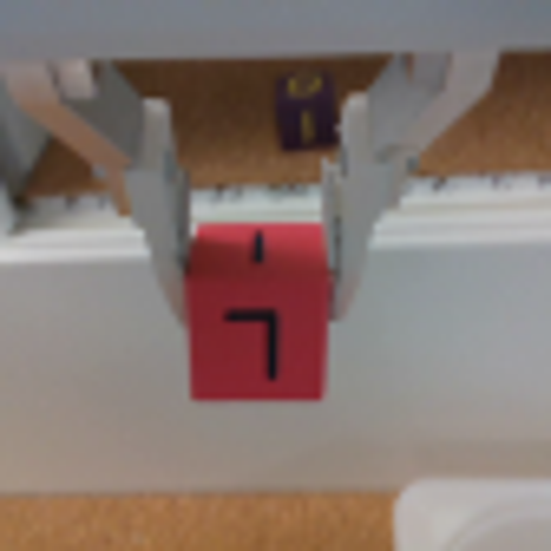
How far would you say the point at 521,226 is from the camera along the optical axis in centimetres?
34.7

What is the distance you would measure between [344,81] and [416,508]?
23.9 cm

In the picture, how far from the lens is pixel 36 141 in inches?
15.25

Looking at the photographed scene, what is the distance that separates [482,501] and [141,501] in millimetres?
254

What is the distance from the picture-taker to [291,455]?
48.5 cm

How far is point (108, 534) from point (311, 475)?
0.151m

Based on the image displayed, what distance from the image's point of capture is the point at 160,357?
420mm

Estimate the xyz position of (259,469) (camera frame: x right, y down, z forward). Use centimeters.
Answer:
(-1.6, 13.8, 49.5)

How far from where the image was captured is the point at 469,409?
0.439 m

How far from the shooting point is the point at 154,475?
19.94 inches

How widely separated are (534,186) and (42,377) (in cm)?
31.0

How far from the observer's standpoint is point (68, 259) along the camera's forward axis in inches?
14.41

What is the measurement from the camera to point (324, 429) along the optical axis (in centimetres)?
46.5

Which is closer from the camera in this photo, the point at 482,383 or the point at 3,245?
the point at 3,245

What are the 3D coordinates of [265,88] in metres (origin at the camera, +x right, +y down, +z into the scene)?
(-0.010, -0.116, 0.426)

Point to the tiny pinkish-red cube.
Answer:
(265, 311)

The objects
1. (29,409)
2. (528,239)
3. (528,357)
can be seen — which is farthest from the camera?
(29,409)

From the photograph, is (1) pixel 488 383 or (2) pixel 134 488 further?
(2) pixel 134 488
